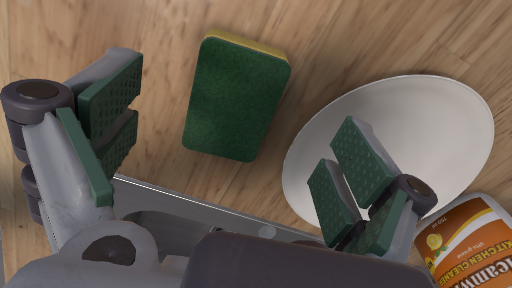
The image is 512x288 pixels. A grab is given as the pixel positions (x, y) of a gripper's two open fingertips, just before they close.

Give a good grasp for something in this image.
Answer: [[181, 81], [281, 109]]

